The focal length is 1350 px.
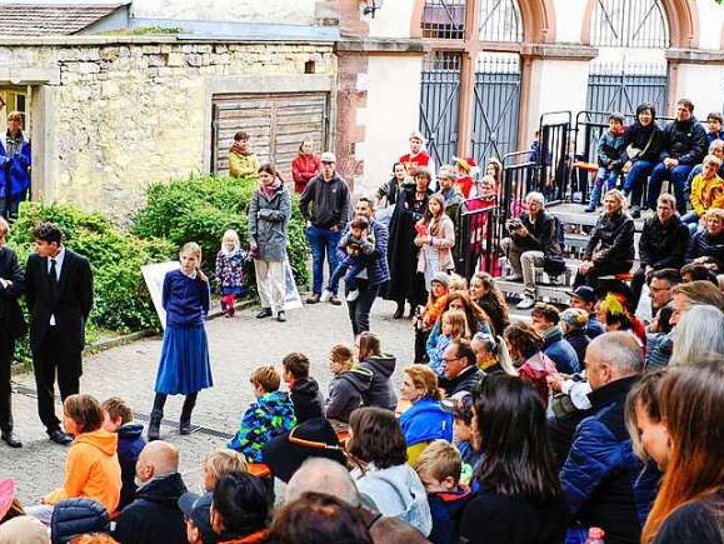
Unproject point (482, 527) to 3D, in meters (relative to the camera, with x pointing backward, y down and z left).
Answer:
(-4.87, 0.92, -0.43)

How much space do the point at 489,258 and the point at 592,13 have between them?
10351mm

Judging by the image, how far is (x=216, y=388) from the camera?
1339cm

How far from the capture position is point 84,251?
1542 centimetres

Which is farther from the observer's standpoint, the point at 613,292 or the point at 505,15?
the point at 505,15

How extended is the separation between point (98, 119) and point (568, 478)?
1322 centimetres

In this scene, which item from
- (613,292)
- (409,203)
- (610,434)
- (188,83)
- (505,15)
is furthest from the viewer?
(505,15)

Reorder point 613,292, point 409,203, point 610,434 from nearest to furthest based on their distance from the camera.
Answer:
point 610,434 < point 613,292 < point 409,203

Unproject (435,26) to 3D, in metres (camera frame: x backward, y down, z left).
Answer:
(-23.78, -4.29, -1.29)

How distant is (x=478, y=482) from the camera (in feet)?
17.1

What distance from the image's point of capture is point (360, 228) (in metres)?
14.7

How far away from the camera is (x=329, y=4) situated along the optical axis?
21.9 meters

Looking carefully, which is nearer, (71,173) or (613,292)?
(613,292)

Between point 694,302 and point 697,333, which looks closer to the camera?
point 697,333

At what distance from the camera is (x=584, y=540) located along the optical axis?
19.1 ft

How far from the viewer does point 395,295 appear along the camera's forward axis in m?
16.0

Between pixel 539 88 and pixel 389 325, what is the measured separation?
10.3 metres

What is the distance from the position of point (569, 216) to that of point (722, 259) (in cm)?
545

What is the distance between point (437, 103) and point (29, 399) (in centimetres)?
1283

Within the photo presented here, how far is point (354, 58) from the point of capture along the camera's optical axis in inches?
863

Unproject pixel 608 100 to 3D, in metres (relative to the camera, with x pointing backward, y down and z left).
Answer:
(-27.02, -3.40, -4.89)

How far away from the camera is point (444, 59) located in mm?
24150

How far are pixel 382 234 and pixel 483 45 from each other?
400 inches
